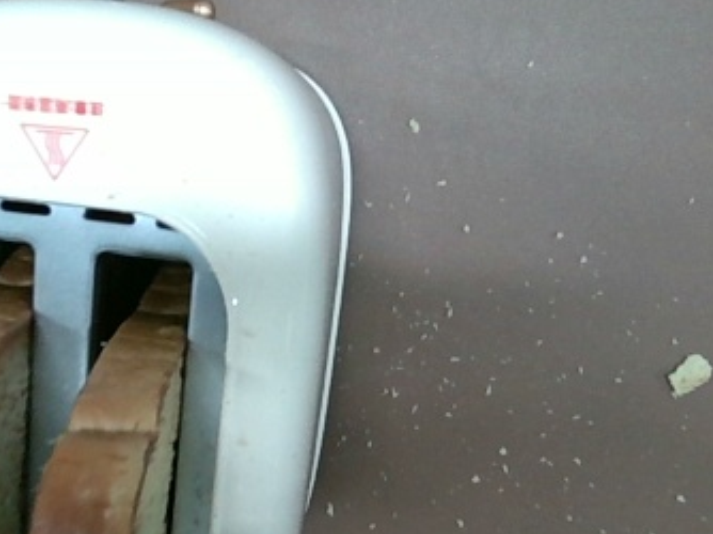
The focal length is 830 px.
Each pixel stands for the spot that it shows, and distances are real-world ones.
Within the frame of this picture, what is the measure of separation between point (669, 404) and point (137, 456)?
28.3 centimetres

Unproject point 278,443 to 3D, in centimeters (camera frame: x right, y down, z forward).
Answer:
(-2.0, 4.5, 21.0)

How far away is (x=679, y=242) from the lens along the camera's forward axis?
1.196 ft

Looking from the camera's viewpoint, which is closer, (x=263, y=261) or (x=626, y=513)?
(x=263, y=261)

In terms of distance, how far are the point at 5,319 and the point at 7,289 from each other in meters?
0.022

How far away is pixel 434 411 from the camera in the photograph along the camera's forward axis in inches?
14.75

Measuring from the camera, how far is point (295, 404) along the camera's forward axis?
21.3cm

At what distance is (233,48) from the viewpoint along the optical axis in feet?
0.661

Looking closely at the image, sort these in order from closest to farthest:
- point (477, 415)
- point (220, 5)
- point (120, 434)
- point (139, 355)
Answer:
point (120, 434) < point (139, 355) < point (220, 5) < point (477, 415)

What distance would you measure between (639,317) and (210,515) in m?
0.227

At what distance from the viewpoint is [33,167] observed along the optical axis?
0.196 meters

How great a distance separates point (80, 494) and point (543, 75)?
273 mm

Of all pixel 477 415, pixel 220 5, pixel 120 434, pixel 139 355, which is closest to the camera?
pixel 120 434

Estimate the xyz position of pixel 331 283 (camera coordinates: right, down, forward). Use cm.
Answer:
(-0.7, 0.5, 23.1)

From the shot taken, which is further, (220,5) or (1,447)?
(220,5)

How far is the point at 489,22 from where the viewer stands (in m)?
0.352

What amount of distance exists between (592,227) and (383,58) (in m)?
0.113

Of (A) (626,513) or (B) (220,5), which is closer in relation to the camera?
(B) (220,5)

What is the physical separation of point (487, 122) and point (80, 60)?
203 mm

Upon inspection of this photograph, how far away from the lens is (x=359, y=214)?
362 mm

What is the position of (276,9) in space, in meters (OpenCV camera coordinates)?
(-0.034, -0.108, 0.351)

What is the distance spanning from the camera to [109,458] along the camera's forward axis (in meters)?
0.151

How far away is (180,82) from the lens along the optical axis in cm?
19.5
